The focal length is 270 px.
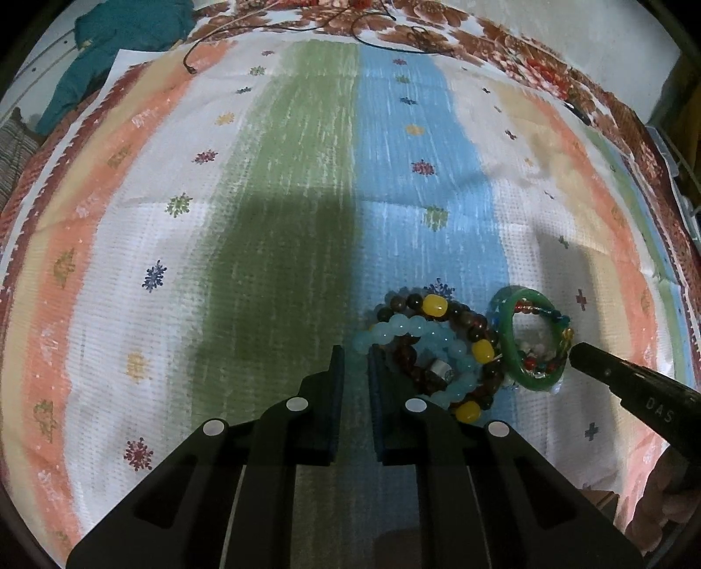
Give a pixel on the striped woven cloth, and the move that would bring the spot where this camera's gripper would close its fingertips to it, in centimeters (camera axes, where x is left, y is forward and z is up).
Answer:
(281, 184), offset (5.4, 5.2, 11.2)

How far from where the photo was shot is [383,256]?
170mm

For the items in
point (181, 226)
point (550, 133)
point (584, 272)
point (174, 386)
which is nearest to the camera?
point (174, 386)

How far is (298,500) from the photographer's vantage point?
0.11 meters

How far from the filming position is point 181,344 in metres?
0.13

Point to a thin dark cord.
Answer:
(188, 67)

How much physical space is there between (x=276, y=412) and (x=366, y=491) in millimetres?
94

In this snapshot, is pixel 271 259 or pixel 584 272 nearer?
pixel 271 259

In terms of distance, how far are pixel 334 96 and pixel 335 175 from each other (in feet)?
0.42

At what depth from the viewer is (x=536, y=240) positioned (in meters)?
0.19

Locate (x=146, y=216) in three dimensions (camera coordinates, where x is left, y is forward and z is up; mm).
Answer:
(162, 156, 56)

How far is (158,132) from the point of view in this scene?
194mm

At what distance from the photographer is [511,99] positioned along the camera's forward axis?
1.023 feet

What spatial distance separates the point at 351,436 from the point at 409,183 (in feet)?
0.60

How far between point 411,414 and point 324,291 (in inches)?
3.86

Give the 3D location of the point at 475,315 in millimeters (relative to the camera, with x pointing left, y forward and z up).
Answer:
(-74, 154, -16)

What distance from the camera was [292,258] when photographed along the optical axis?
160 millimetres

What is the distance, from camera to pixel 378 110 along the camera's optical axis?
233 millimetres
